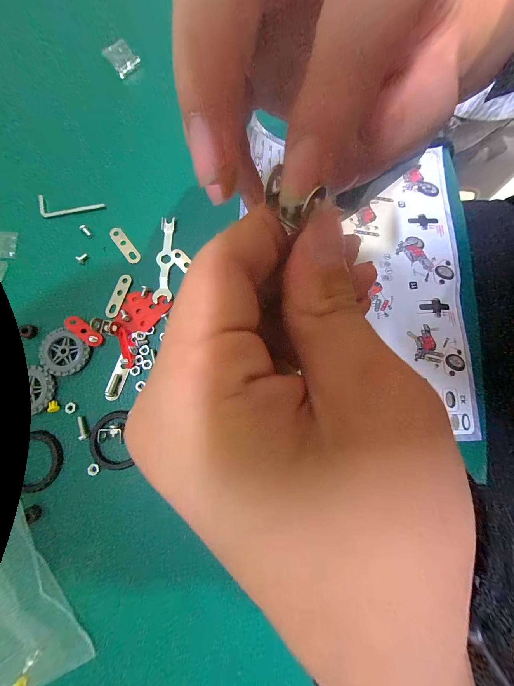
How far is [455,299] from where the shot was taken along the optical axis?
0.175 meters

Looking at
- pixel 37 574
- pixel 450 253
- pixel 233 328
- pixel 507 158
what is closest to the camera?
pixel 233 328

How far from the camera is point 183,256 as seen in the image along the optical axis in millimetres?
180

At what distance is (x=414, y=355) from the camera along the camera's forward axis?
168mm

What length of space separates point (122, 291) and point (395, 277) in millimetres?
204

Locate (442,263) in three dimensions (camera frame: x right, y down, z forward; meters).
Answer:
(0.141, -0.061, 0.179)

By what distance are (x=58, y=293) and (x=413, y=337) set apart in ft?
0.863

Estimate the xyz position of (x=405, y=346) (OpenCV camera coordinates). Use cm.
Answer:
(10.7, 0.2, 17.0)

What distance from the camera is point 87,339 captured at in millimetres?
165

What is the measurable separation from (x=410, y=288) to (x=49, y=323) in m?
0.268

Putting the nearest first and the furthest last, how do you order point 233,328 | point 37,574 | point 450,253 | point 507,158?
point 233,328 < point 37,574 < point 450,253 < point 507,158

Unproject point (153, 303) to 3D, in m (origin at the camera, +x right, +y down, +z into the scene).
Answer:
(-0.076, -0.029, 0.173)

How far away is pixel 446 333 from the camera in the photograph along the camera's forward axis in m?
0.171

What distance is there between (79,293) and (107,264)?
30mm

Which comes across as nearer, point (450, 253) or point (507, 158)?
point (450, 253)

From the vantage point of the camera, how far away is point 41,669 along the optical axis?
132 mm

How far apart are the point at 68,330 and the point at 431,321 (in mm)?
260

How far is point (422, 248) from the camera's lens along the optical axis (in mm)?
181

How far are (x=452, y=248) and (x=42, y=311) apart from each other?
12.28 inches

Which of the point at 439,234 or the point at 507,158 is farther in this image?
the point at 507,158

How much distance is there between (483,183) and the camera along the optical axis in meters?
0.526

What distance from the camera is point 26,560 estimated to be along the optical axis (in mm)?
140
